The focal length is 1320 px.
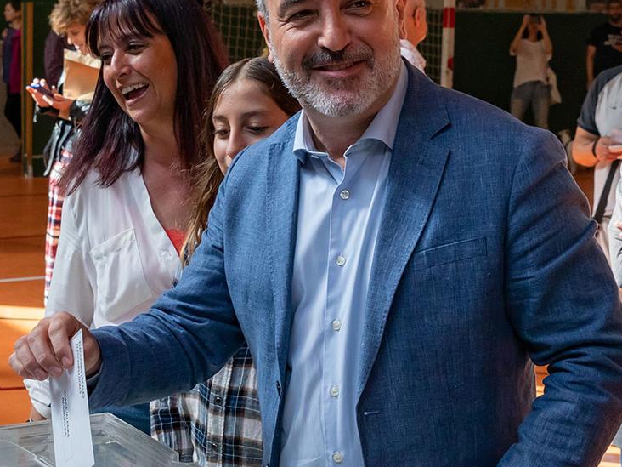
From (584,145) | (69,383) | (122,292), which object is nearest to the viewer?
(69,383)

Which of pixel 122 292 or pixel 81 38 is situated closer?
pixel 122 292

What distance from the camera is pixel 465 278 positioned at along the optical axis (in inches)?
75.6

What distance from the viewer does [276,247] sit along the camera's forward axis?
6.88ft

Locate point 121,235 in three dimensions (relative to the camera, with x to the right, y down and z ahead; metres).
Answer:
(-0.43, 0.00, 2.96)

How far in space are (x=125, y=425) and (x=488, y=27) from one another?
17622 millimetres

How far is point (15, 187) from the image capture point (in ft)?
46.6

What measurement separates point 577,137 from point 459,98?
4.14m

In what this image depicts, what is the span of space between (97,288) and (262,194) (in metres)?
0.92

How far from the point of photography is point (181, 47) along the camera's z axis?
3097mm

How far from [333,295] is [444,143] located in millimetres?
284

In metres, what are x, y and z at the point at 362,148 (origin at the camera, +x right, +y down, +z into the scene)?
(0.08, -0.13, 2.05)

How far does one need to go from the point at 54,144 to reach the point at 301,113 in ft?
9.22

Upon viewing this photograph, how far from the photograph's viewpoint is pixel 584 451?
73.1 inches

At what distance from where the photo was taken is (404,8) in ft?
12.0

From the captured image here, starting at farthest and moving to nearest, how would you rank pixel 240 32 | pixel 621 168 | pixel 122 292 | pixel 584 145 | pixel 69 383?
1. pixel 240 32
2. pixel 584 145
3. pixel 621 168
4. pixel 122 292
5. pixel 69 383

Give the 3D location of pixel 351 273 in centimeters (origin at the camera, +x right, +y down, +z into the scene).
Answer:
(6, 6, 202)

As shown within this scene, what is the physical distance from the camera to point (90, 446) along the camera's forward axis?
171cm

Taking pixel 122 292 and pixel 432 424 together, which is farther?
pixel 122 292

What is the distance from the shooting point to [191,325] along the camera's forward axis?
227cm

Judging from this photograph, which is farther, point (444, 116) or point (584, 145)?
point (584, 145)

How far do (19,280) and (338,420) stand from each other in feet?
24.8

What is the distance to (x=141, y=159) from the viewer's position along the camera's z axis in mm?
3085
